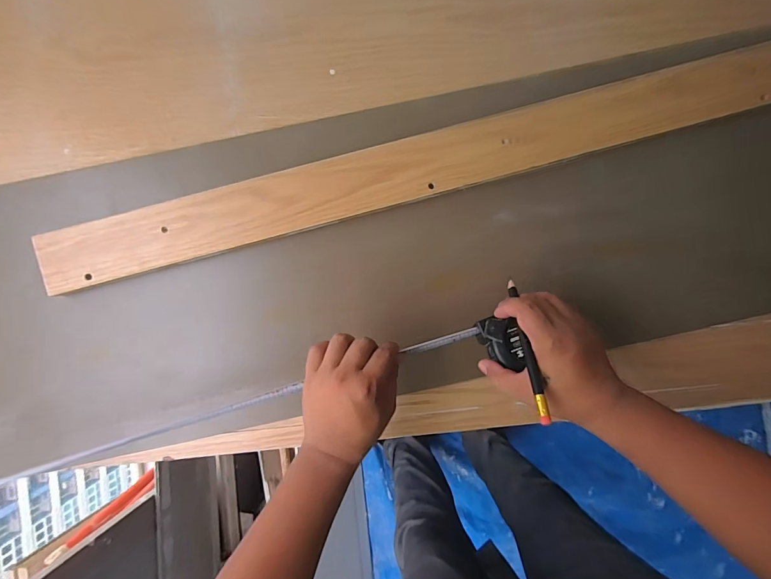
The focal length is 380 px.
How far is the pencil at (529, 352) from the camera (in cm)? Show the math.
Edge pixels: (512, 279), (548, 424)
Actual span across the line of sight ≈ 14.5 cm
Span in the image = √((548 − 512)² + (424 − 279)²) = 149 px
Distance from the camera = focal length × actual span ÷ span in the image = 380 × 14.5 ÷ 149 = 37.0 cm
